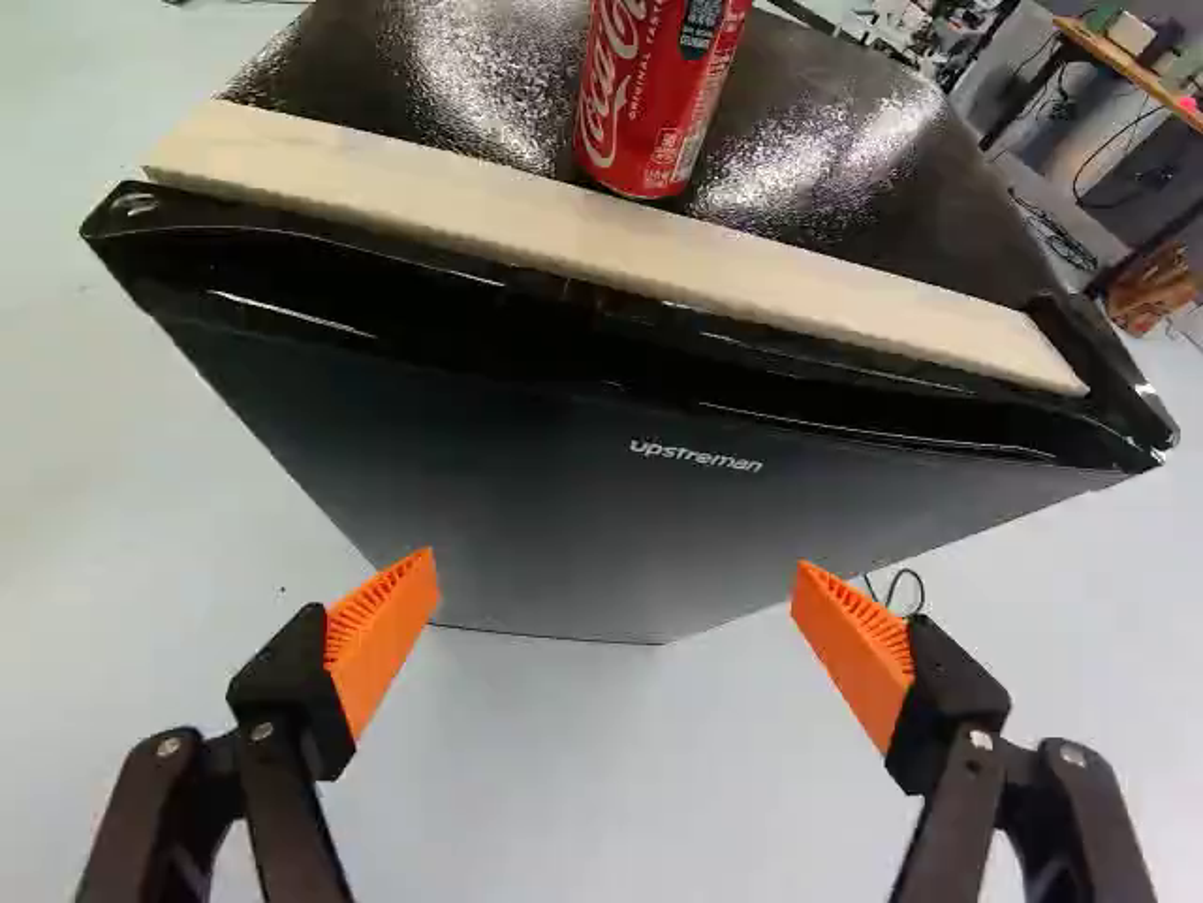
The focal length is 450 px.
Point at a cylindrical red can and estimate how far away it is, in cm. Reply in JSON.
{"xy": [653, 95], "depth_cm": 17.0}
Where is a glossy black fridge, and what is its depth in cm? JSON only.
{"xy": [546, 491], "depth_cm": 27.9}
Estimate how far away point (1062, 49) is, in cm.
184.0
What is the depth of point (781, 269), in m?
0.212
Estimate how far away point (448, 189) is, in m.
0.185
